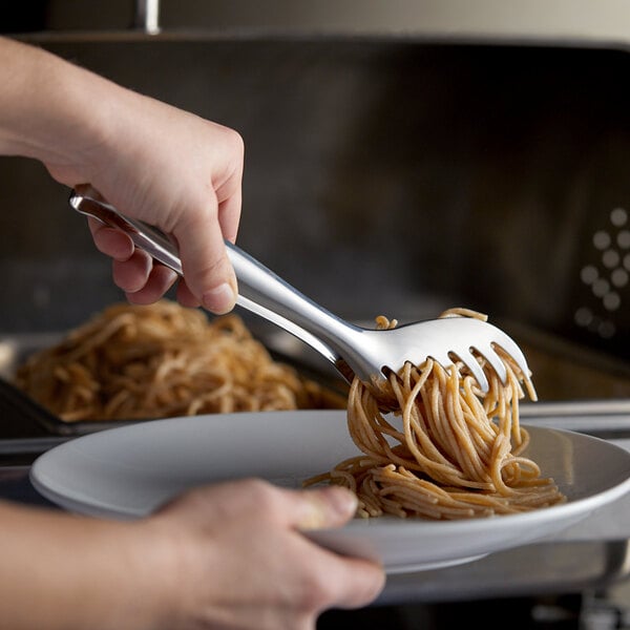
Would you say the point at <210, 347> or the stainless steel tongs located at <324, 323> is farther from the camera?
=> the point at <210, 347>
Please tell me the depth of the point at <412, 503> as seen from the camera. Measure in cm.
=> 88.5 centimeters
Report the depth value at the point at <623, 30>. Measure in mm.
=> 1302 millimeters
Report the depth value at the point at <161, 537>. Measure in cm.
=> 72.6 centimeters
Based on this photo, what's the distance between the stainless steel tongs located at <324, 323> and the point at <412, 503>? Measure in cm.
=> 9.8 centimeters
